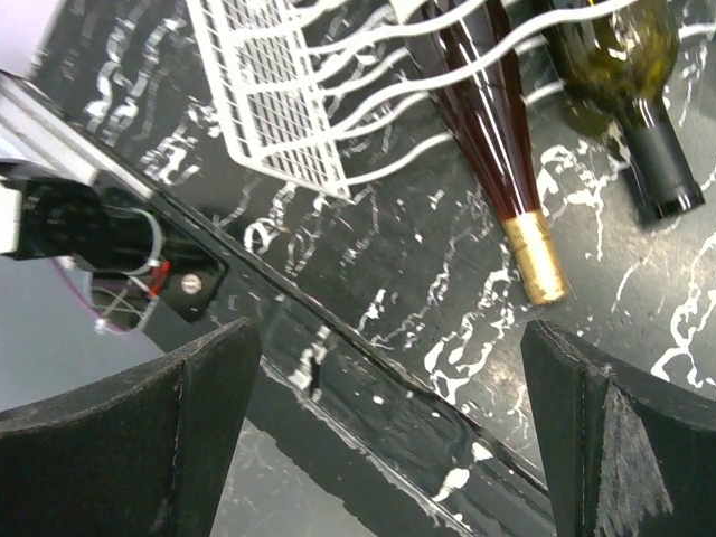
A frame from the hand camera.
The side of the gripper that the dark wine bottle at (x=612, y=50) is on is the right.
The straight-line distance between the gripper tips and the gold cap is 20.4 cm.
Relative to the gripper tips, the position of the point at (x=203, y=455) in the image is lower.
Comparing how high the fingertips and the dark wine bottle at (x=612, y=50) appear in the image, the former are lower.
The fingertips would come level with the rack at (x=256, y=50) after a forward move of 26.3 cm.
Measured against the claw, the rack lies left.
